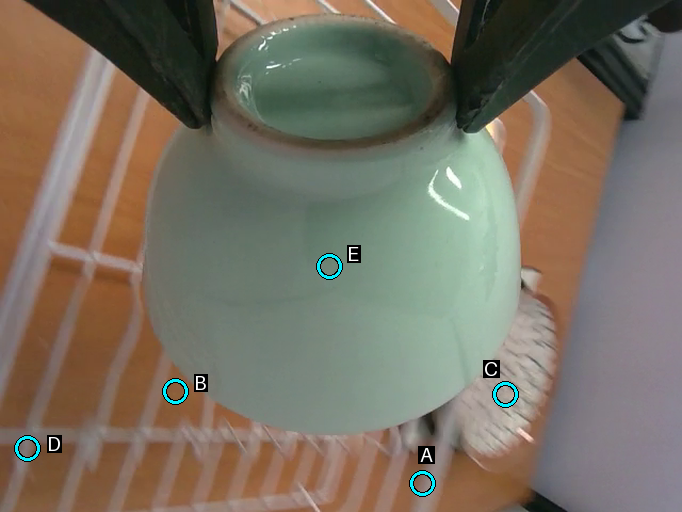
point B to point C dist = 15.2 inches
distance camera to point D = 10.0 inches
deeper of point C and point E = point C
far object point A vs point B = point A
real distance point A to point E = 20.9 inches
